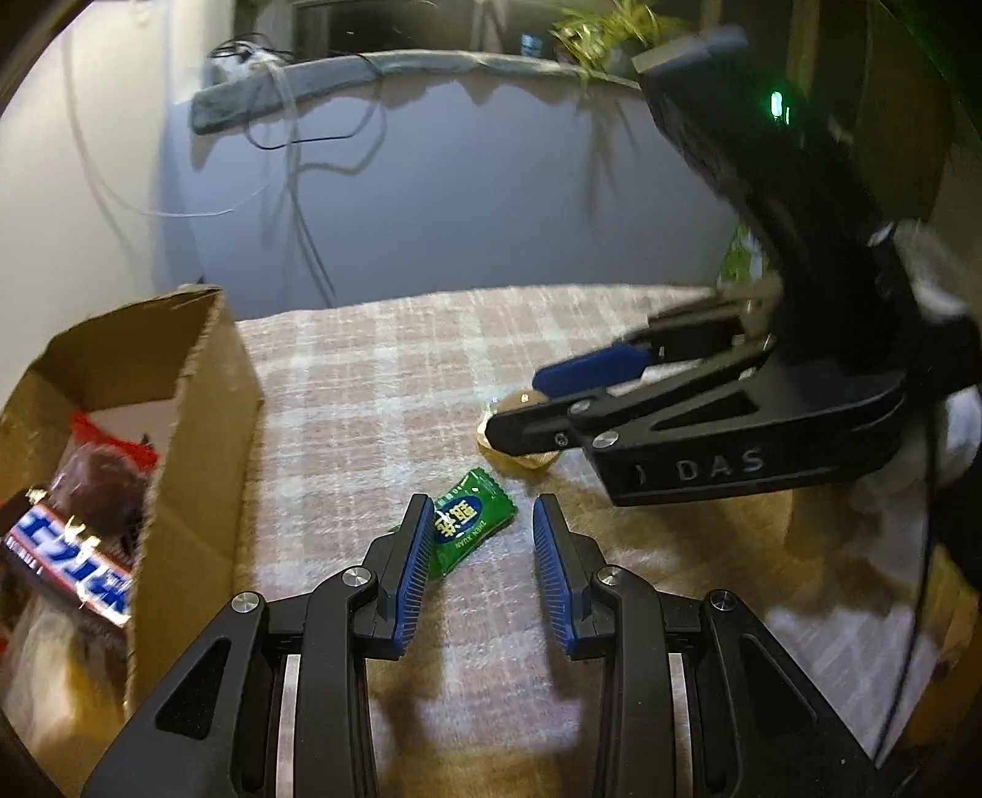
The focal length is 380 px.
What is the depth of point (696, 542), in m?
0.14
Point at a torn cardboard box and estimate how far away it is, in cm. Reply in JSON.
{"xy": [203, 430], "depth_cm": 10.2}
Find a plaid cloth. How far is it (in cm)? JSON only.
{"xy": [381, 393], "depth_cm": 18.0}
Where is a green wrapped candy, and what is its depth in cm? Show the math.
Position in the image: (470, 528)
Edges: (438, 498), (477, 547)
Size in pixels = √((477 − 438)² + (547 − 498)²) = 63 px
Real size ≈ 2.4 cm
Depth = focal length × real size / size in pixels = 380 × 2.4 / 63 = 14.5 cm
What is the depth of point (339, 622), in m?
0.06
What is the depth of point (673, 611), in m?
0.07
